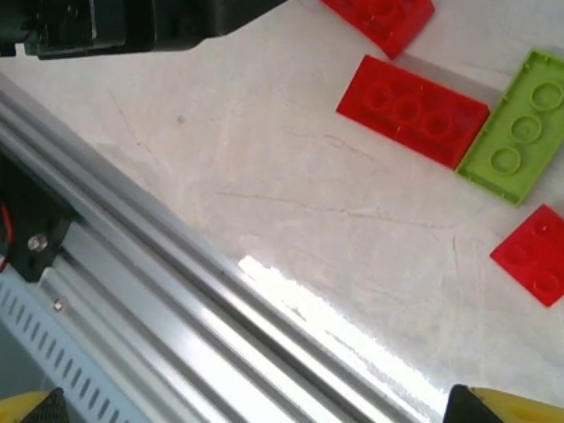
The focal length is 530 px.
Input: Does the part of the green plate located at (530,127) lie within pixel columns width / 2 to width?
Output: yes
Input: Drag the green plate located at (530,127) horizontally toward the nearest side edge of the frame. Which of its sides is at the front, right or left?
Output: right
